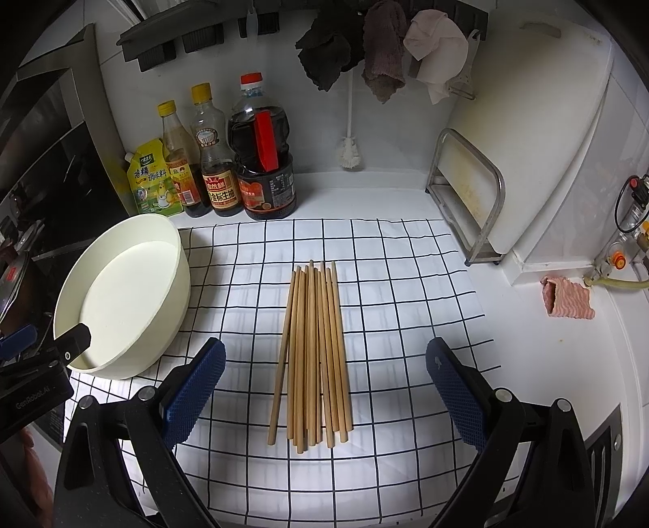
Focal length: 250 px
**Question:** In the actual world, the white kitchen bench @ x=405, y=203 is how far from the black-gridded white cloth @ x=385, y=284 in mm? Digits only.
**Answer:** 214

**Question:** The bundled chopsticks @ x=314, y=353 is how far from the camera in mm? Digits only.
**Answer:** 287

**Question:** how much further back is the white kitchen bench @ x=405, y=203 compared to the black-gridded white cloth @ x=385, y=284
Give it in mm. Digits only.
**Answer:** 122

